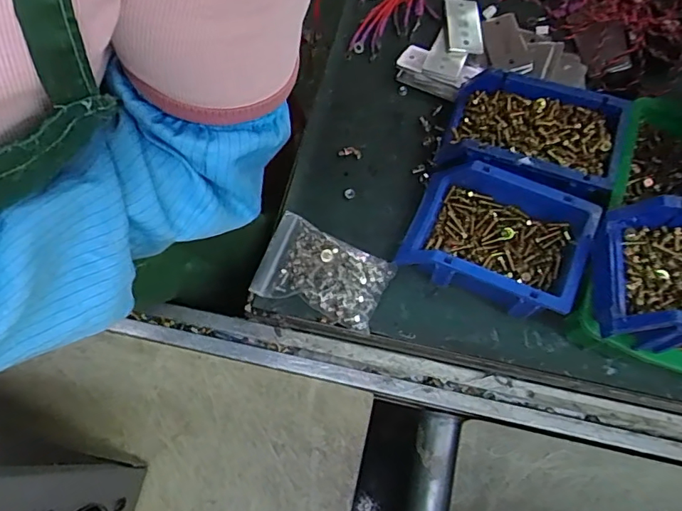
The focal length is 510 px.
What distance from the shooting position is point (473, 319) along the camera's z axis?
49.3 cm

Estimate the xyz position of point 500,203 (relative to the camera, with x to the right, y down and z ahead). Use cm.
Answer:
(15.1, -4.9, 48.3)

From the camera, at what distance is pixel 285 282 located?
0.500 meters

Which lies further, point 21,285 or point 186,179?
point 186,179

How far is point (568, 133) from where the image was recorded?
49.7cm

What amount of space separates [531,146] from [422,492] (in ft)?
1.130

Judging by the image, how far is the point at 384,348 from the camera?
49.9 centimetres

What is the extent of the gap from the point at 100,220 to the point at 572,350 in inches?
16.70

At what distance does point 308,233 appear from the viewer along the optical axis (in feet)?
1.680

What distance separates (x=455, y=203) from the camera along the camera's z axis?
0.497 metres

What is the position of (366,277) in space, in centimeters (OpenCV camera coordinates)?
(2.4, 2.1, 48.6)

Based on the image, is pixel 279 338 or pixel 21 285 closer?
pixel 21 285

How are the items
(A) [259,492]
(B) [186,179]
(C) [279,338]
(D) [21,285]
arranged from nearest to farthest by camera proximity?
(D) [21,285]
(B) [186,179]
(A) [259,492]
(C) [279,338]

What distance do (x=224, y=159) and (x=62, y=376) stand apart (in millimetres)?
373

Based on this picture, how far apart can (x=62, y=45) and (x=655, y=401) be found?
52.7 centimetres

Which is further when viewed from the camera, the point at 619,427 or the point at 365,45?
the point at 365,45

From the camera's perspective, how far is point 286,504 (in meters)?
0.457

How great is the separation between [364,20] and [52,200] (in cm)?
49.6

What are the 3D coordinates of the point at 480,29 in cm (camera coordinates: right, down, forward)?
(16.6, -26.9, 60.7)

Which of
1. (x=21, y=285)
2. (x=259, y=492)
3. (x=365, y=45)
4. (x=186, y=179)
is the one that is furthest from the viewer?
(x=365, y=45)

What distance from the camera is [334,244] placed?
19.76 inches

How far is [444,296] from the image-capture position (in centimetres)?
50.0

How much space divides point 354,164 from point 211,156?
1.044 ft
